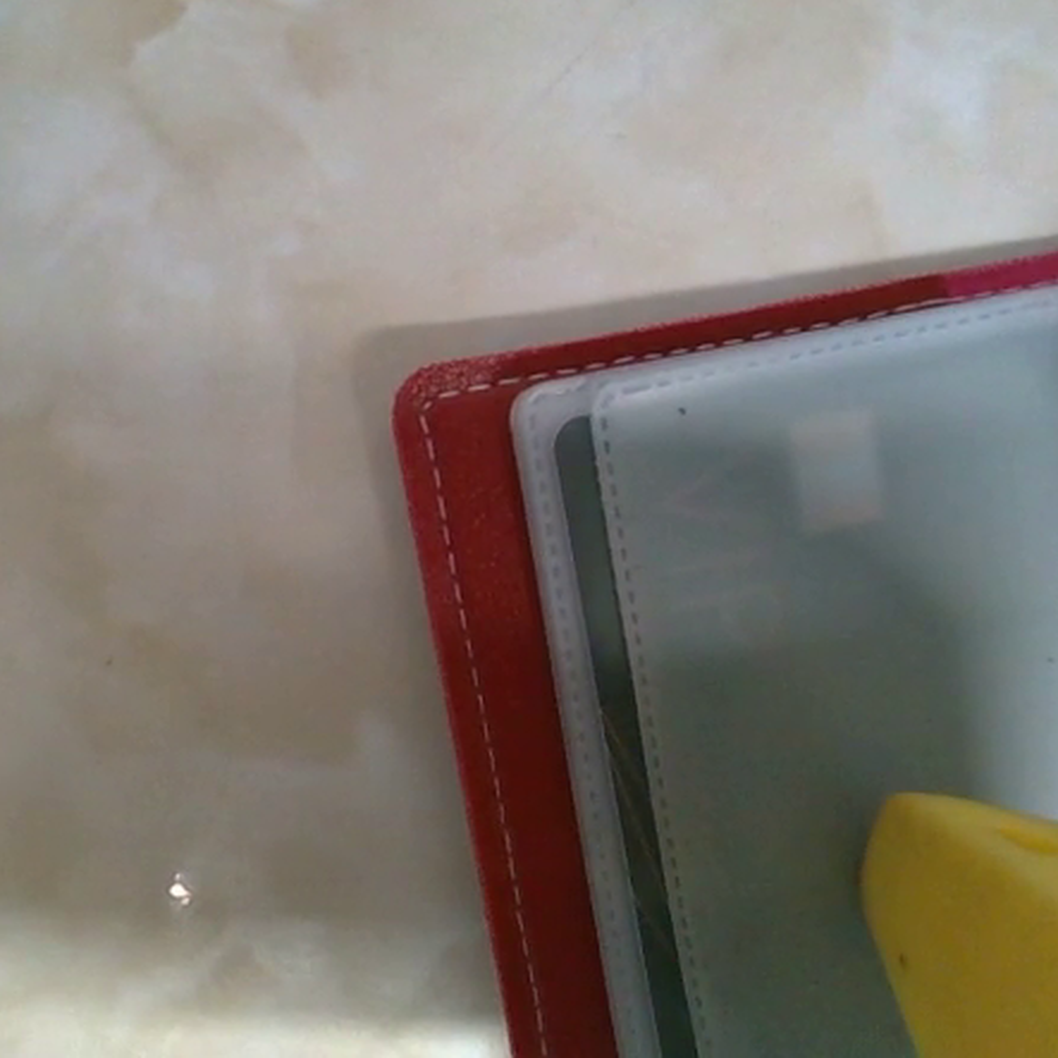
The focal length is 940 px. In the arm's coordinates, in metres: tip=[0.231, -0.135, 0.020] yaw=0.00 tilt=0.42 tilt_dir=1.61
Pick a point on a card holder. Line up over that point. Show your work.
Card holder: pixel (469, 703)
Where the gripper would land: (402, 794)
Gap right in the picture ≈ 0.007 m
Gap up in the picture ≈ 0.012 m
Picture right, in the arm's axes = (cos(yaw), sin(yaw)) = (cos(0.00), sin(0.00)) = (1.000, 0.000)
Picture up, in the arm's axes = (-sin(yaw), cos(yaw)) = (0.000, 1.000)
Move = gap right × picture right + gap up × picture up = 0.007 × (1.000, 0.000) + 0.012 × (0.000, 1.000) = (0.007, 0.012) m
New position = tip + move = (0.231, -0.135) + (0.007, 0.012) = (0.238, -0.123) m
Length of the move = √(0.007² + 0.012²) = 0.014 m
Lined up already (within 0.02 m)? 0.014 < 0.02, so yes
